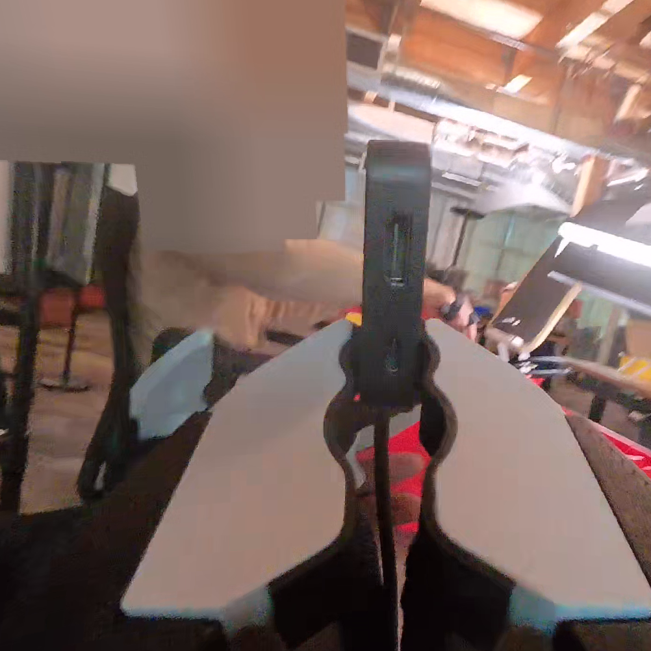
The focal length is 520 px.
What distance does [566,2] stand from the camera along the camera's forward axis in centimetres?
413.6

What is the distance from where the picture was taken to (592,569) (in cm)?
6.2

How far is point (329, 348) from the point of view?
0.114 meters

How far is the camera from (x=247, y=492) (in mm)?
79

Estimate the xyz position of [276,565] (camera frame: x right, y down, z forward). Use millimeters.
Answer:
(-6, 32, 68)

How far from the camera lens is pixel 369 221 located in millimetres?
108

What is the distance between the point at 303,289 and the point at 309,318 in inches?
14.55

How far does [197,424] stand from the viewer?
0.094 meters

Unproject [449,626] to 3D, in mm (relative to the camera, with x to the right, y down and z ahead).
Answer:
(19, 45, 72)

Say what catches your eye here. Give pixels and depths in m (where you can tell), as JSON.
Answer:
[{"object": "thin black cable", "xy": [384, 512]}, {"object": "switch", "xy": [394, 249], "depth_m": 0.109}, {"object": "red bin", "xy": [413, 445]}]

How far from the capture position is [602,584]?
0.060m

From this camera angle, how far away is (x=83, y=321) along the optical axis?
4.219 m
